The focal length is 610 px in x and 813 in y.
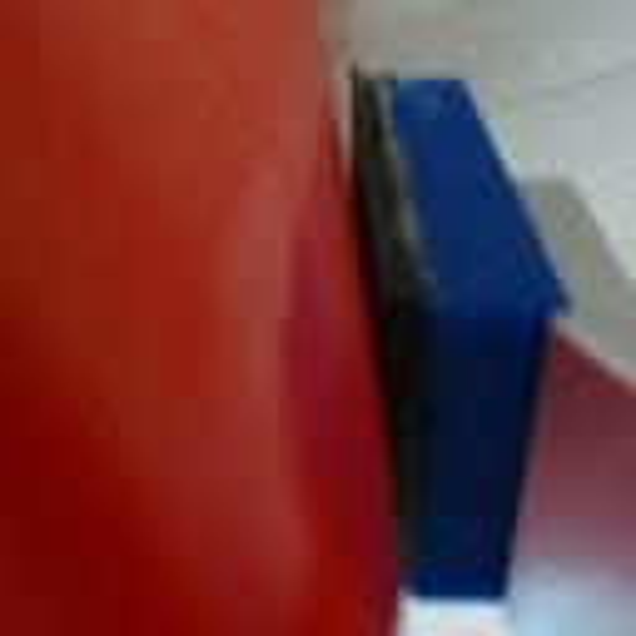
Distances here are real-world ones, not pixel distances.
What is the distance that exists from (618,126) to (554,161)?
11mm

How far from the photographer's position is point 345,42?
0.301ft

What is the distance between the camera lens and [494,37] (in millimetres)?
94

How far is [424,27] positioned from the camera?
9.2 cm

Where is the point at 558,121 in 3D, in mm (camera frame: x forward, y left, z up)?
(100, -39, 24)

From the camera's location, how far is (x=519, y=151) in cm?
10.1

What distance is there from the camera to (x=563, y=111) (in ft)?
0.326

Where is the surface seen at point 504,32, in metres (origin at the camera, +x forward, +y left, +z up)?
(0.094, -0.028, 0.032)

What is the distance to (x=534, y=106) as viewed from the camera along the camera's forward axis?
9.9cm

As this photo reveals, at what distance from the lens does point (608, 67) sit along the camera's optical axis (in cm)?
9.7

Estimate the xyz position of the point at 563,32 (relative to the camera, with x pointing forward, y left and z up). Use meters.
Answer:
(0.094, -0.037, 0.032)

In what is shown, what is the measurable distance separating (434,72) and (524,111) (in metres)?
0.016

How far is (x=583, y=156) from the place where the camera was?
0.337ft

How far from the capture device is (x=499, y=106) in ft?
0.322

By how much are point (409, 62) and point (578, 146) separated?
0.102 feet
